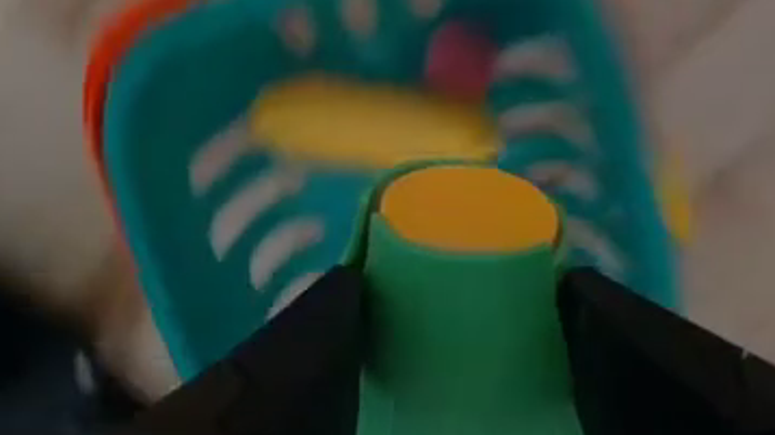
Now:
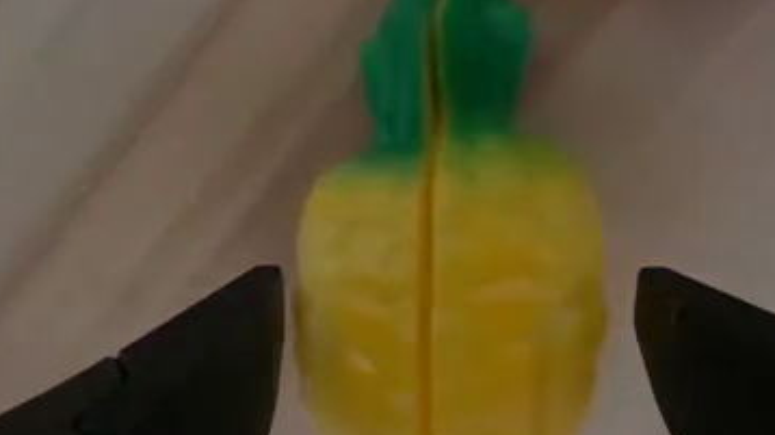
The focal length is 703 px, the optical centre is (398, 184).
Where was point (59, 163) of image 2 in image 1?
out of view
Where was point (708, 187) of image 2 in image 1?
out of view
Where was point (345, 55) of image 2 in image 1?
out of view
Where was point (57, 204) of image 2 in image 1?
out of view
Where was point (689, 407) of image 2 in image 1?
on the gripper
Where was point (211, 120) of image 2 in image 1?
out of view
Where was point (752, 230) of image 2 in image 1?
out of view
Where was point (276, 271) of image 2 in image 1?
on the gripper
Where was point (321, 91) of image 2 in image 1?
out of view
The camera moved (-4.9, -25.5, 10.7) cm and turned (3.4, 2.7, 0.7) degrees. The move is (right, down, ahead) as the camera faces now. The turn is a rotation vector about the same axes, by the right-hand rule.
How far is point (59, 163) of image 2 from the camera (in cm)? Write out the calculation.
Match in image 1: out of view, so can't triangulate
Estimated depth ≈ 12.9 cm
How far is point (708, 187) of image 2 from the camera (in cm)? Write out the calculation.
Match in image 1: out of view, so can't triangulate
Estimated depth ≈ 13.1 cm
